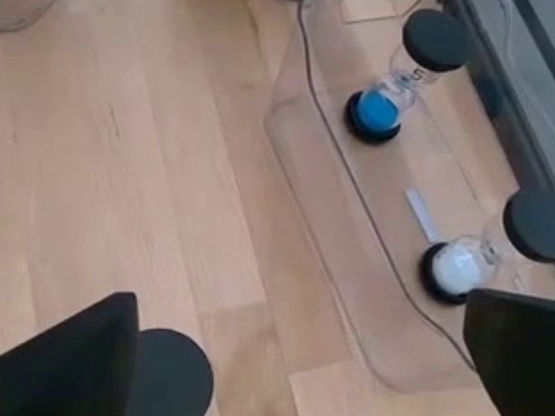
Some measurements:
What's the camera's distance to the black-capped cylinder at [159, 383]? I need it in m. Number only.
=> 0.237
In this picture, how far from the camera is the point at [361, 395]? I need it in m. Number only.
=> 0.367
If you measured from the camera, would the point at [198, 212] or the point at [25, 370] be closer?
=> point at [25, 370]
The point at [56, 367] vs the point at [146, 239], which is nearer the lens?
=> point at [56, 367]
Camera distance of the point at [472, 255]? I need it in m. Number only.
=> 0.377
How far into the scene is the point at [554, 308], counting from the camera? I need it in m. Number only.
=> 0.086
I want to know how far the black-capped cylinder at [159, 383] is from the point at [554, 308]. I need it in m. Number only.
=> 0.185
